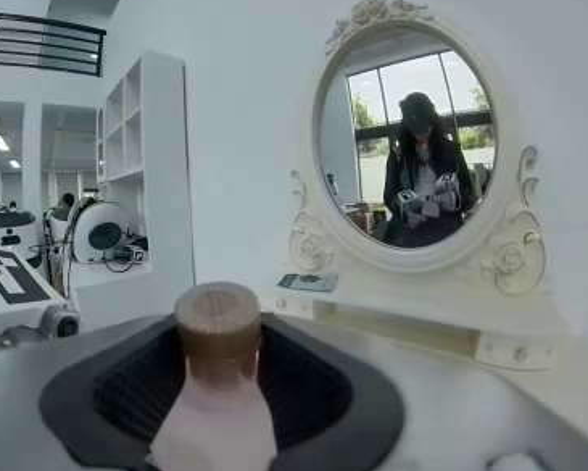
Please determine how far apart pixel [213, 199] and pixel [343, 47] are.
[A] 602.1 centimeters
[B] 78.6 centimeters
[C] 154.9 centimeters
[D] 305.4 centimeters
[B] 78.6 centimeters
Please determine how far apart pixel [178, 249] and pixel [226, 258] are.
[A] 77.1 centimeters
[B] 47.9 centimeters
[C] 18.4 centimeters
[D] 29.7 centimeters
[D] 29.7 centimeters
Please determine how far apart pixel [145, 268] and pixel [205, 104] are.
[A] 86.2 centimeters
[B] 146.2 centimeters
[A] 86.2 centimeters
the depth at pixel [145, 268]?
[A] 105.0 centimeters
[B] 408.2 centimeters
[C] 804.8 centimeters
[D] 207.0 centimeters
[A] 105.0 centimeters
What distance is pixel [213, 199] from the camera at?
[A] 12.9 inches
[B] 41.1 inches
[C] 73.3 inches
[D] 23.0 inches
[B] 41.1 inches
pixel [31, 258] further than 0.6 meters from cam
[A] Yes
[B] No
[A] Yes
